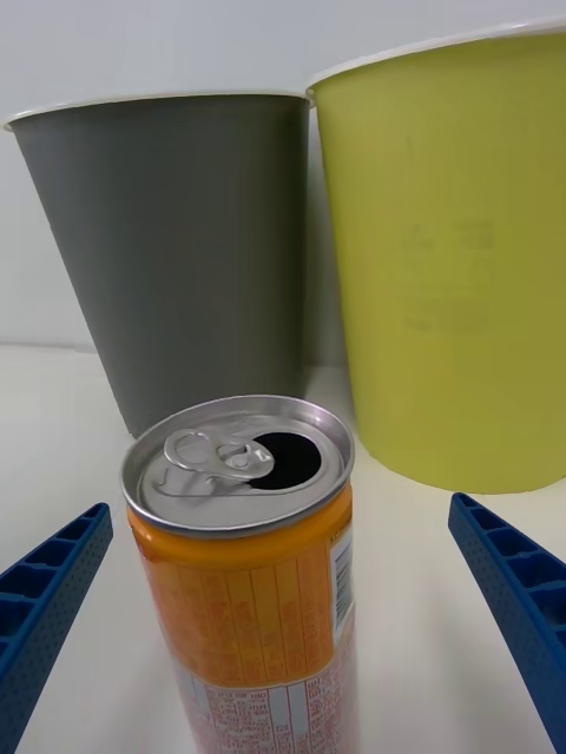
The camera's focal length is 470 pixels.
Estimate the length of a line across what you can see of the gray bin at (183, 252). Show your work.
Actual size ≈ 16.4 cm
Edges: (71, 277), (304, 218)
Size in the image = √((304 - 71)² + (277 - 218)²) = 240 px
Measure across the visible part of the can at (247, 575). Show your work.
Actual size ≈ 4.3 cm
Edges: (148, 577), (351, 574)
Size in the image = √((351 - 148)² + (577 - 574)²) = 203 px
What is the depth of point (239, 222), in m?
0.28
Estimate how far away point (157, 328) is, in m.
0.30
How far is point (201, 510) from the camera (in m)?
0.09
